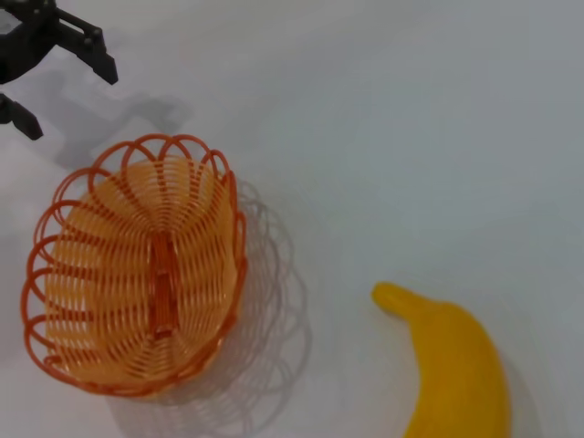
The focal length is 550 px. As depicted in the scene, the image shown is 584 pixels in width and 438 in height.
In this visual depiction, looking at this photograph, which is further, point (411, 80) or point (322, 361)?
point (411, 80)

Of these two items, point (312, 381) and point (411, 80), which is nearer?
point (312, 381)

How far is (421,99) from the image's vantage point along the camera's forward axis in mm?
395

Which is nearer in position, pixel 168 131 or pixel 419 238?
pixel 419 238

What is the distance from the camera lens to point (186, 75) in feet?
1.627

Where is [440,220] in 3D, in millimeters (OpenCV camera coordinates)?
(82, 0, 319)

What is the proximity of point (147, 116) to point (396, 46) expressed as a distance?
21.3cm

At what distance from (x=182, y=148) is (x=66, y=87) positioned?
0.230 m

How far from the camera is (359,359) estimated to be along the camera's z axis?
27.4 cm

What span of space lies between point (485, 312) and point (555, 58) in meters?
0.213

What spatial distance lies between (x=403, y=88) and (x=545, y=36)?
0.109 meters

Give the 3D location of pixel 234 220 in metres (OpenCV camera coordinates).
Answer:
(-0.036, 0.000, 0.312)

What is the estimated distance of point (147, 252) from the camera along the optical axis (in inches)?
13.89

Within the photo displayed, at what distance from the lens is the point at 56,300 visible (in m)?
0.312

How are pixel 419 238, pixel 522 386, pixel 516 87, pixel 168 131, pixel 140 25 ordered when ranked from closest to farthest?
1. pixel 522 386
2. pixel 419 238
3. pixel 516 87
4. pixel 168 131
5. pixel 140 25

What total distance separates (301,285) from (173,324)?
74 mm

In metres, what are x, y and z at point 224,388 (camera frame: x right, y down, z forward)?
(-0.037, 0.085, 0.282)

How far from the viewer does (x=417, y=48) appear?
0.437 metres

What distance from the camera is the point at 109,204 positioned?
36.9cm

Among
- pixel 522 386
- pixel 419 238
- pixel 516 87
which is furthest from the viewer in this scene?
pixel 516 87

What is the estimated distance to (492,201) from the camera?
1.045 ft

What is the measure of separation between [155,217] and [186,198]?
0.024 m

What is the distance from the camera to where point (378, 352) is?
0.900ft
